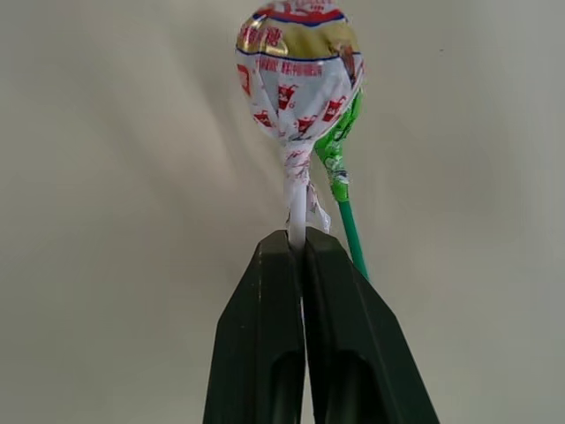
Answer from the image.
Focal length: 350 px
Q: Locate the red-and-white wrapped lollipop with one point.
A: (297,74)
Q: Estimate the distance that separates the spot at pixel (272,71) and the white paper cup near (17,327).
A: I'd need a view that shows the white paper cup, and this one doesn't.
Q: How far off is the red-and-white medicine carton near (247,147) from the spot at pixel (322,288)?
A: I don't see any red-and-white medicine carton in this image.
